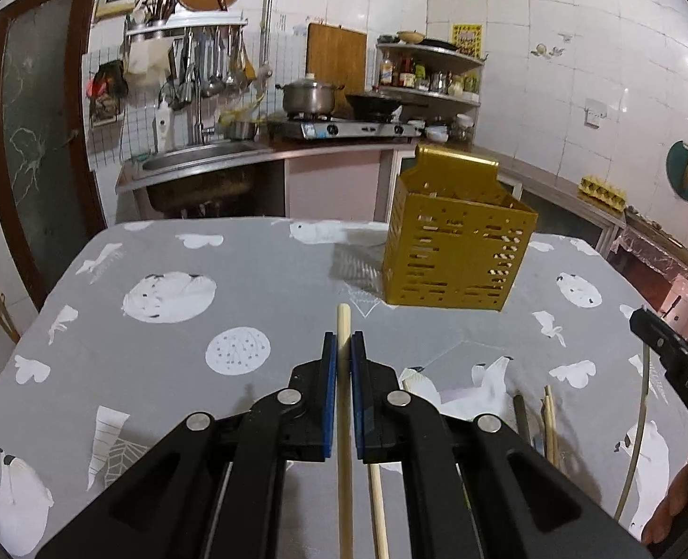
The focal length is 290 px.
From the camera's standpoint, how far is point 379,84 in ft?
5.392

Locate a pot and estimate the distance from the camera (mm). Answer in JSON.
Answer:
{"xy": [306, 96], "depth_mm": 1096}

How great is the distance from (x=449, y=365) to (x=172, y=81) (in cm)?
149.9

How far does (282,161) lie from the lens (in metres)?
1.009

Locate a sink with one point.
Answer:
(201, 156)

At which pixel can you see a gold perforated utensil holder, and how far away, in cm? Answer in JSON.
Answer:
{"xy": [455, 252], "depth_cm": 28.7}

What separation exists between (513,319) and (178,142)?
1505 millimetres

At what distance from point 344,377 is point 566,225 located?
1440mm

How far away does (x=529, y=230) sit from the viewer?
26.9 cm

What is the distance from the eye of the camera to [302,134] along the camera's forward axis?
41.29 inches

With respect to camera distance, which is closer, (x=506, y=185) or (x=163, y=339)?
(x=163, y=339)

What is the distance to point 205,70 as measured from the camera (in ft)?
3.270

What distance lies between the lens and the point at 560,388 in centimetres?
22.5

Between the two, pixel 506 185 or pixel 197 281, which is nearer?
pixel 197 281

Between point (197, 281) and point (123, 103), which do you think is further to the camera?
point (123, 103)

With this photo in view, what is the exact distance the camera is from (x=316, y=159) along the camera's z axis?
3.663 ft

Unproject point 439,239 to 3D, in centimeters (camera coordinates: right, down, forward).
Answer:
(9.5, -4.0, 28.0)

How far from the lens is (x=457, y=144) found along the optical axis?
5.326ft

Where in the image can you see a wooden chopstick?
(345, 327)

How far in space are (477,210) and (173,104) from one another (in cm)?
140.0

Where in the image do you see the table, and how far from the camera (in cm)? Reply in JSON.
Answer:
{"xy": [201, 346], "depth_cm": 24.9}

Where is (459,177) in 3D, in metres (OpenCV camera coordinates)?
(0.138, -0.120, 0.313)
